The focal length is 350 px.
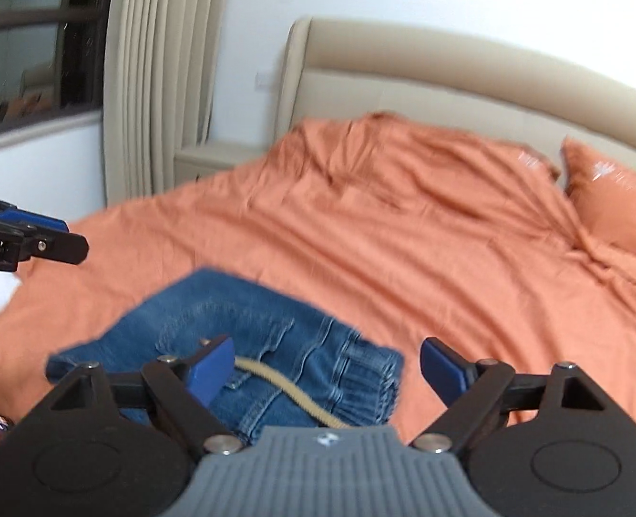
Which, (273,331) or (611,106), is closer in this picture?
(273,331)

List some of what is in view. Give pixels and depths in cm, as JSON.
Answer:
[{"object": "orange bedsheet", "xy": [428, 269], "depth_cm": 63.8}]

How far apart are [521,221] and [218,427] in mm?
986

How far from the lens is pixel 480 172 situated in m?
0.925

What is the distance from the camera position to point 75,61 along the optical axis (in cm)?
126.7

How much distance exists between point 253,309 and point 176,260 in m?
0.204

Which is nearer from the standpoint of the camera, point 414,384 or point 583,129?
point 414,384

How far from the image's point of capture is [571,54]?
0.971m

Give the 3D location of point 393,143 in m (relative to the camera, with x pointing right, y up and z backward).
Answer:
(0.227, 0.348, -1.028)

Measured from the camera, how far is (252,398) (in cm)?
31.7

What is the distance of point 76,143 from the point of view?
119.5 cm

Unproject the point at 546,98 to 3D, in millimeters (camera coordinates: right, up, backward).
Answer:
(857, 607, -1041)

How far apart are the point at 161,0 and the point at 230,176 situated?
38.14 inches

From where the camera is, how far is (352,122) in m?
1.152

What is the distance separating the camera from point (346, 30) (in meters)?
1.278

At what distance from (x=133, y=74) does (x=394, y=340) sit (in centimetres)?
142.5

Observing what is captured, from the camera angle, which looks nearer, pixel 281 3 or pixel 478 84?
pixel 478 84

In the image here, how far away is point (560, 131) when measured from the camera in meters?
1.044
